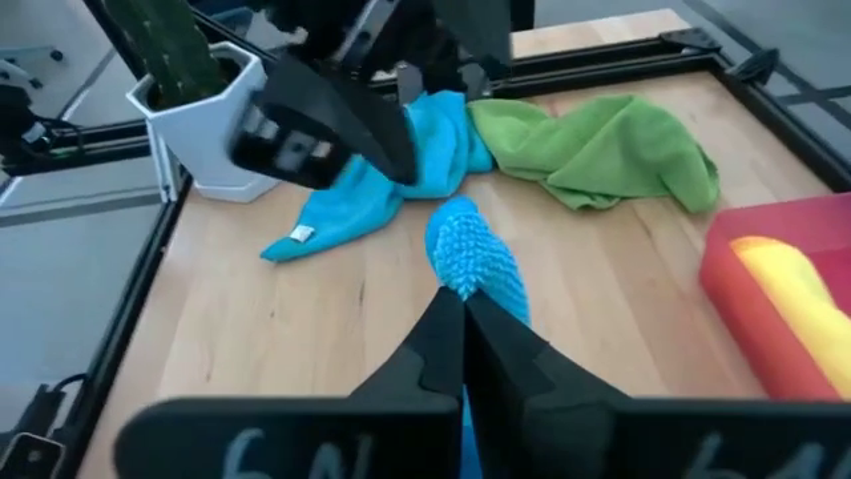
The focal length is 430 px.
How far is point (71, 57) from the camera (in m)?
3.441
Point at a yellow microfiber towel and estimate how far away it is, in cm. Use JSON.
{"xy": [781, 268], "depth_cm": 31.9}
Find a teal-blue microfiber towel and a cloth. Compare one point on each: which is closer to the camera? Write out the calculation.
Teal-blue microfiber towel: pixel (347, 210), depth ≈ 48.8 cm
Cloth: pixel (607, 153), depth ≈ 43.4 cm
Compare the depths: 43.4 < 48.8
Closer: cloth
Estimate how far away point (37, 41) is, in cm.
348.7
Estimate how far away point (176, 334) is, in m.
0.428
